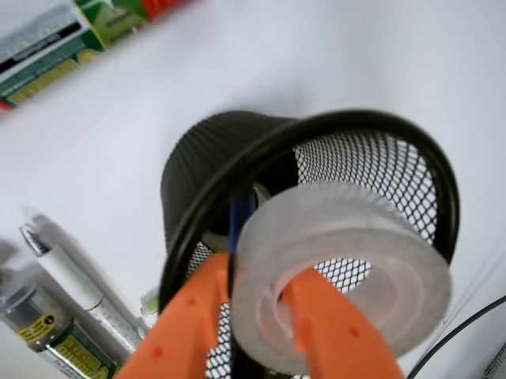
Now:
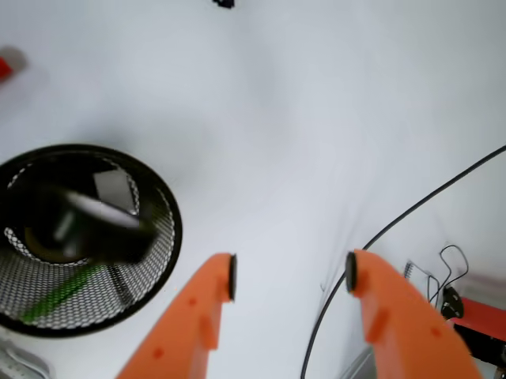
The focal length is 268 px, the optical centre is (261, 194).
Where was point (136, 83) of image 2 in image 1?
[339, 26]
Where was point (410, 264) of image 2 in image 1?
out of view
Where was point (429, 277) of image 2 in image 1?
out of view
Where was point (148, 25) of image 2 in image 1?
out of view
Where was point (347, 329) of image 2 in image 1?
[447, 367]
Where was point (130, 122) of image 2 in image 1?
[317, 82]
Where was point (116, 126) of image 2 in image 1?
[301, 85]
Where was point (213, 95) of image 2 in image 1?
[417, 58]
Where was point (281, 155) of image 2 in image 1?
[464, 154]
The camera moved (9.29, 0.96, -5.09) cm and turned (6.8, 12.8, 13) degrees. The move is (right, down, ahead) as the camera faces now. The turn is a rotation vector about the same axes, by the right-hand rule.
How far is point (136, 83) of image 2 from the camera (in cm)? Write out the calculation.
In image 1: (339, 26)
Lens distortion: small
Without the rotation = (339, 26) rotated by (-6.8, -12.8, -13) degrees = (242, 65)
Disparity in x = 242 - 136 = 106 px
Pixels from centre = 242 - 261 = -19 px
Depth = (focal length * move right - pixels from centre * move ahead) / disparity = (268 * 9.29 - (-19) * (-5.09)) / 106 = (2489.72 - 96.71) / 106 = 2393.01 / 106 = 22.6 cm
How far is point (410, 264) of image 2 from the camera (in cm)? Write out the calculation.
In image 1: out of view, so can't triangulate
Depth ~ 61.9 cm
